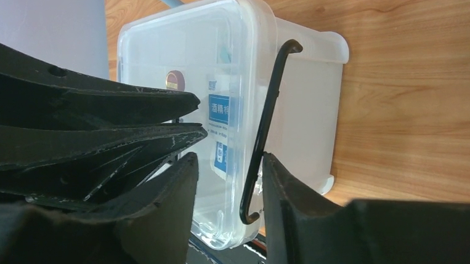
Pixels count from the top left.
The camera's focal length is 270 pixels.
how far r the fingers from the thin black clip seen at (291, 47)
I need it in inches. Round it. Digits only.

3

